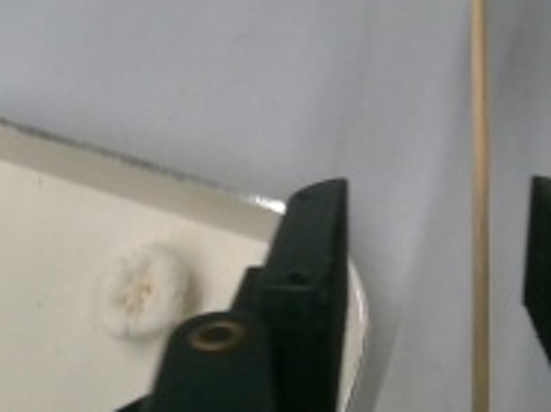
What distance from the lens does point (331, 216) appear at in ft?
0.304

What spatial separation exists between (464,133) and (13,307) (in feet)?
0.419

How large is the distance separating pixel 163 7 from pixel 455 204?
0.338 feet

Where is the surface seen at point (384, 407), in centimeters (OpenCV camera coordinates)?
(2.7, 5.0, 15.7)

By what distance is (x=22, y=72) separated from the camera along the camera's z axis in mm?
198

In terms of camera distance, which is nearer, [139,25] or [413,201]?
[413,201]

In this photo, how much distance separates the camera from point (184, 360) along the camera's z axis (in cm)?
6.9

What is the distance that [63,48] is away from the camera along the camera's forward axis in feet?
0.647

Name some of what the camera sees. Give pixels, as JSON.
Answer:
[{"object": "thin wooden stick", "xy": [481, 207]}]

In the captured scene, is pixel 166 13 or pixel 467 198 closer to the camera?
pixel 467 198

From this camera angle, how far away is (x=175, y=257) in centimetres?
16.5

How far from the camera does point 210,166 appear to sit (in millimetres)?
180

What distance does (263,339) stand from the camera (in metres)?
0.071

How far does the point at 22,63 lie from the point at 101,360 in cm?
9.1

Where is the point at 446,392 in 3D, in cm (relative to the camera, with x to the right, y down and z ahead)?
(4.2, 4.6, 15.4)

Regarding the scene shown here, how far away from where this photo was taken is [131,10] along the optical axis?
0.642 ft

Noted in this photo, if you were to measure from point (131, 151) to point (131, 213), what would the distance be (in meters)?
0.019

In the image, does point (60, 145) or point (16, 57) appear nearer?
point (60, 145)
